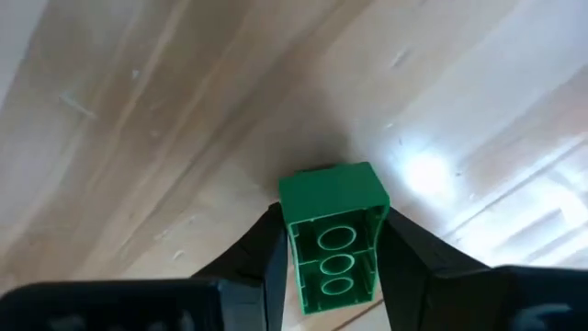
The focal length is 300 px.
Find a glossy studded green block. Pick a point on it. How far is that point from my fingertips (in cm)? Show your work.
Where the fingertips would meet: at (327, 217), depth ≈ 10.9 cm
Glossy studded green block: at (333, 199), depth ≈ 9.1 cm
Forward = object depth - fingertip depth = 9.1 - 10.9 = -1.8 cm
Right of the fingertips ≈ 0.0 cm
Down from the fingertips ≈ -0.9 cm
Total distance = √(forward² + right² + down²) = √((-1.8)² + 0.0² + (-0.9)²) = 2.0 cm
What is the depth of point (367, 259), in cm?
11.0
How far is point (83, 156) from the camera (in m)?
0.086
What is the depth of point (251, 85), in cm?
8.3
